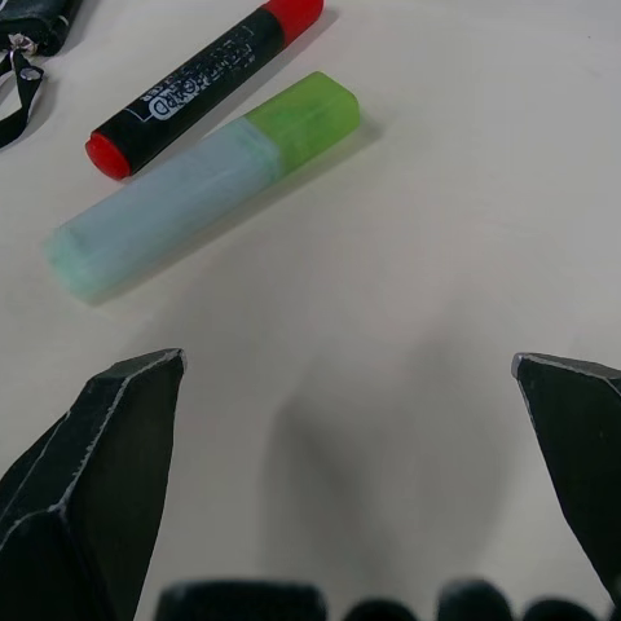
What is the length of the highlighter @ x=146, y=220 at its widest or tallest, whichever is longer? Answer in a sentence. My estimate is 4.4 inches.
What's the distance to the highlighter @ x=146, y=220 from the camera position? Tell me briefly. Maybe 6.3 inches.
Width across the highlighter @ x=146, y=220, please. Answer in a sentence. It's about 1.0 inches across.
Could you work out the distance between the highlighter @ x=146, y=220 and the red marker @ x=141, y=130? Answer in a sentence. I'd say 1.5 inches.
